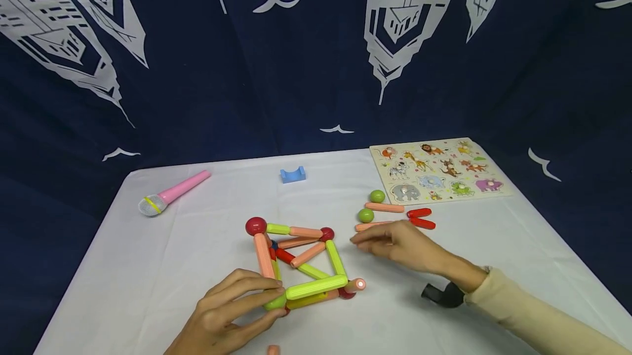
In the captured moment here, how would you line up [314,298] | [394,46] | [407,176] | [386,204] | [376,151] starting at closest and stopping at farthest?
[314,298], [394,46], [386,204], [407,176], [376,151]

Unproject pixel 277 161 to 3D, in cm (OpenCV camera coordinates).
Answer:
(-9.2, -5.3, 66.4)

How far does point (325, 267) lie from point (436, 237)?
9.44 inches

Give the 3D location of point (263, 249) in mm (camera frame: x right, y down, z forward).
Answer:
(-69, 119, 350)

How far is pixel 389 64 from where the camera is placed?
460 millimetres

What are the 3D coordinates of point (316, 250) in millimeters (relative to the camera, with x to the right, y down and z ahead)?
(14, 161, 472)

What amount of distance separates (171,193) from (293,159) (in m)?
0.32

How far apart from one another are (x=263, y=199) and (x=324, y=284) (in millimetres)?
309

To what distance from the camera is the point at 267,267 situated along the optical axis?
33.3 centimetres

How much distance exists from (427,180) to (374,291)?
33.0 centimetres

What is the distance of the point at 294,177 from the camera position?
0.60 m

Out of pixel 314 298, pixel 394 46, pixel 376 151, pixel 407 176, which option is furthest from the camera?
pixel 376 151

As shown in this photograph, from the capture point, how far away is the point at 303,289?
12.41 inches

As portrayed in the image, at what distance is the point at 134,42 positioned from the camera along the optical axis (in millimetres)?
365

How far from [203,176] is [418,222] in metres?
0.54

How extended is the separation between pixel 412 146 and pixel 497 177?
22.1 cm

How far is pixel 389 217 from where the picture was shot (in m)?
0.53

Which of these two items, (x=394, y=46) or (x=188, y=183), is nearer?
(x=394, y=46)

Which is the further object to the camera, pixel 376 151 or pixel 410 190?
pixel 376 151

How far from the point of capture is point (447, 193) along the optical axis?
569mm

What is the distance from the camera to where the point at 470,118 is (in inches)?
23.77

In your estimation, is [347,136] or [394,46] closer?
[394,46]

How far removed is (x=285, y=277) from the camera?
1.469 feet
